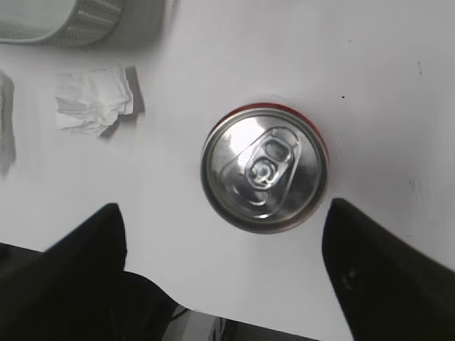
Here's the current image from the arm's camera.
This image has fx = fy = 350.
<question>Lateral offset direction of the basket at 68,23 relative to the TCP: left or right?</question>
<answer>left</answer>
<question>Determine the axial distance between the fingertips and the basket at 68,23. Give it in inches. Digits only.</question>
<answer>5.1</answer>
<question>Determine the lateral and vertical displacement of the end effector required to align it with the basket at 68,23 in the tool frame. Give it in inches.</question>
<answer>3.6 left, then 2.3 up</answer>
